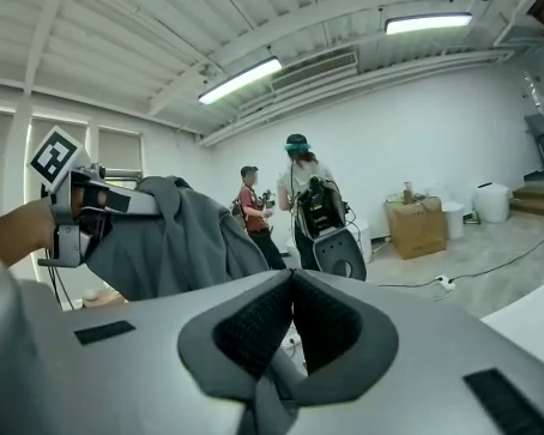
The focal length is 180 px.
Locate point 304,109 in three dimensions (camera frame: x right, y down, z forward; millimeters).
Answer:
(541, -1846, 2708)

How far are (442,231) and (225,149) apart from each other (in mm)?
3898

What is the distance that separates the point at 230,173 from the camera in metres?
3.575

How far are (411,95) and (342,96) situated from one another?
120.4cm

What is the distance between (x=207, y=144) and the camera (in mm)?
3319

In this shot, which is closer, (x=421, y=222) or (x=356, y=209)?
(x=421, y=222)

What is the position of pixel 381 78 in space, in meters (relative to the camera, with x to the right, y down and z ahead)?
(1.617, -2.036, 1.885)

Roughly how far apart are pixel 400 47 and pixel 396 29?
104.7 cm

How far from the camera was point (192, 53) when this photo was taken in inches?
57.83

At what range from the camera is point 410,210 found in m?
1.728

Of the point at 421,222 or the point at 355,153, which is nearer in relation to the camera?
the point at 421,222

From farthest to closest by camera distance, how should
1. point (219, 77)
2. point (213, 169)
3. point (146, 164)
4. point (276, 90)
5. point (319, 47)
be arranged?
1. point (213, 169)
2. point (146, 164)
3. point (276, 90)
4. point (219, 77)
5. point (319, 47)

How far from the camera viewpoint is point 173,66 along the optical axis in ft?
5.230

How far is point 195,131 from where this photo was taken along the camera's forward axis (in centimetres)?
302.5

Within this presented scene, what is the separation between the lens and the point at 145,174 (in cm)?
247.2

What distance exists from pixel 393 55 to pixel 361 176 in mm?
2127

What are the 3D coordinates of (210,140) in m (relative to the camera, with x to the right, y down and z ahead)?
(-1.216, -1.427, 3.206)

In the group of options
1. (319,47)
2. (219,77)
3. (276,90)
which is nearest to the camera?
(319,47)

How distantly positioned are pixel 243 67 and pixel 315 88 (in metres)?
1.099

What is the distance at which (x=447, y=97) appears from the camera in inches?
67.44

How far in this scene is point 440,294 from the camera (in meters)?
1.103

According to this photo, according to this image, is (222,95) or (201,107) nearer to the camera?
(222,95)

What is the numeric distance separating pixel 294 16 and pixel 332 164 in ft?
7.039
